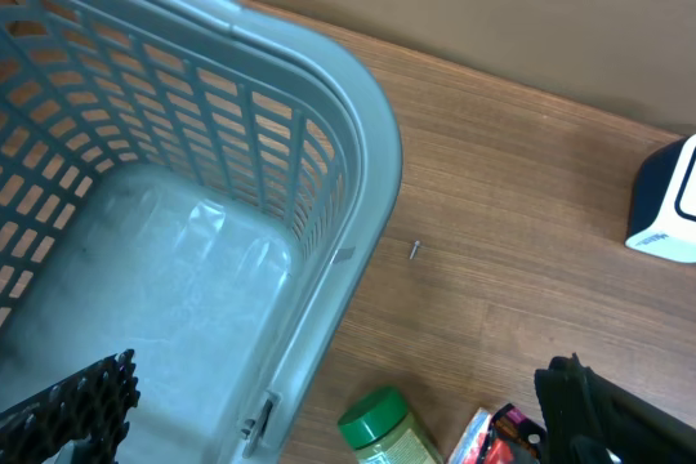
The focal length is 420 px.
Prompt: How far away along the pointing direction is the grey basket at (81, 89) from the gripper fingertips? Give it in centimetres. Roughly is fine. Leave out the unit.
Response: 27

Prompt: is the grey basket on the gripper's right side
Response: No.

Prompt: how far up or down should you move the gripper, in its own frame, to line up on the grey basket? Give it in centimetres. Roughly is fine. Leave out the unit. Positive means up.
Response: 3

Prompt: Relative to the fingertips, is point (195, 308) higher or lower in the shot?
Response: Higher.

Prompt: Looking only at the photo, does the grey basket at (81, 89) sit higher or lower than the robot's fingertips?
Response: Higher.

